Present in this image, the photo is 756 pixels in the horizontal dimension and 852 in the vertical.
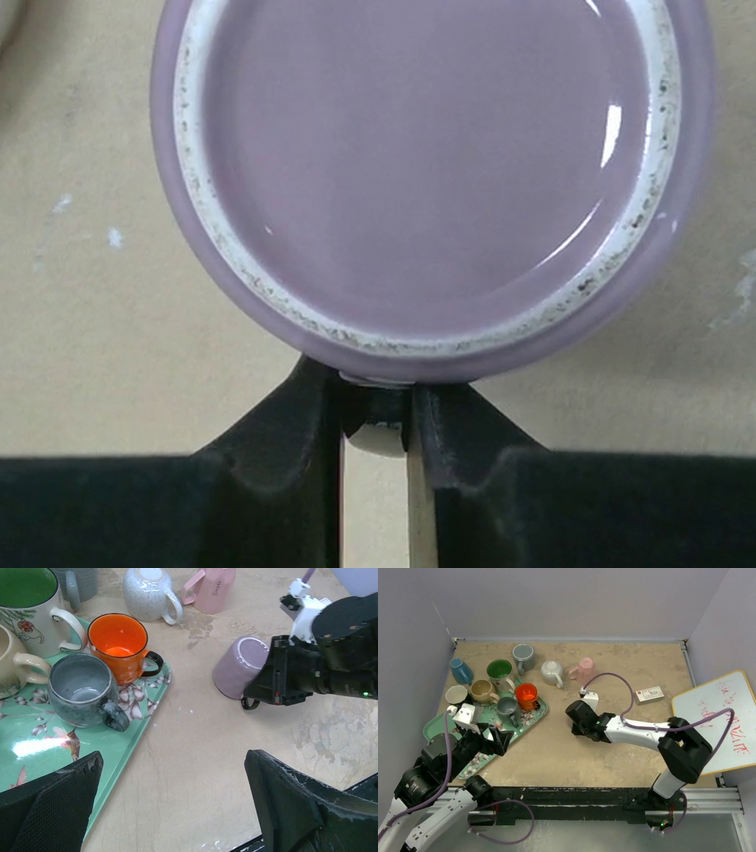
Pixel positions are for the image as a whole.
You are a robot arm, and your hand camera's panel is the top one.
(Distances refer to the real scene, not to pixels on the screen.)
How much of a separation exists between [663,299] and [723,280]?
0.051 feet

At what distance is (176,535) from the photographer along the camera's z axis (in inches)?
1.37

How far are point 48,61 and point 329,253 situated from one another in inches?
6.15

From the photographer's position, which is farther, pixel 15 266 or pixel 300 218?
pixel 15 266

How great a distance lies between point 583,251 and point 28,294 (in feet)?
0.656

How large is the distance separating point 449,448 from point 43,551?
0.054 metres

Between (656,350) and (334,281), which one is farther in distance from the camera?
(656,350)

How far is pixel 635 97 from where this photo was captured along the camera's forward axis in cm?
8.9

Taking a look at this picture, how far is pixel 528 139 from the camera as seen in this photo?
3.63 inches

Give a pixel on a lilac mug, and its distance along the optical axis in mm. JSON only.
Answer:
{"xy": [426, 112], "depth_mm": 93}

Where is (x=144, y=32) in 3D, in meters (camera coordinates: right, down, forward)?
(-0.069, -0.075, 0.192)

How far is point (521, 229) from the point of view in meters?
0.094

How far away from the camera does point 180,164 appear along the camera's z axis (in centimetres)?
9.7

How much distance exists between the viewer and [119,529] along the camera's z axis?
1.27 inches

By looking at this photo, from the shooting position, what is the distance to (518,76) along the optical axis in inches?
3.58

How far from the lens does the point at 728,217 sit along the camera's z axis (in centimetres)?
16.4

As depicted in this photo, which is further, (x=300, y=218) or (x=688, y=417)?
(x=688, y=417)

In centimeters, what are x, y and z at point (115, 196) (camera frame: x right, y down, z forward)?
(-8.4, -2.8, 20.8)
